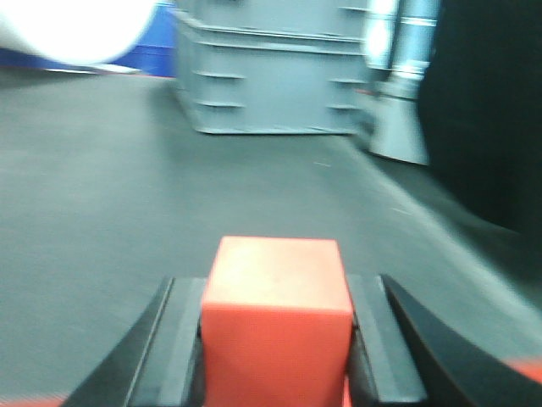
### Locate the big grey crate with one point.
[271, 77]

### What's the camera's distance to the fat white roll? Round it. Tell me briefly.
Somewhere near 46in.

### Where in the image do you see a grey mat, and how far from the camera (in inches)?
[128, 212], 24in

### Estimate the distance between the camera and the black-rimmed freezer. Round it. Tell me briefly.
The camera can't see the black-rimmed freezer from here.

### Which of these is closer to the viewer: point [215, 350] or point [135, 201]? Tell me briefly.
That's point [215, 350].

